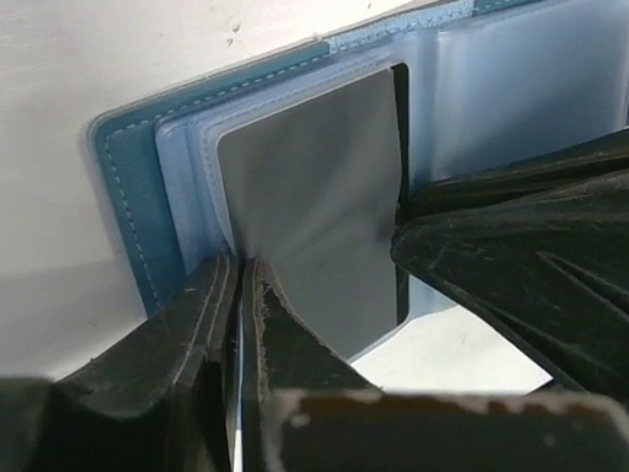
[request] Which one is closer up, the flat grey card at (x=315, y=192) or pixel (x=478, y=446)?
[reply] pixel (x=478, y=446)
[request] Which one is closer up, pixel (x=16, y=209) or pixel (x=368, y=176)?
[reply] pixel (x=16, y=209)
[request] Which one is closer up, pixel (x=35, y=3) or pixel (x=578, y=208)?
[reply] pixel (x=35, y=3)
[request] What depth does the camera see pixel (x=34, y=260) at? (in centimetres)
[reply] 12.7
[request] I'm wondering how far the flat grey card at (x=315, y=192) is from pixel (x=87, y=164). (in centimetres)
[reply] 5.6
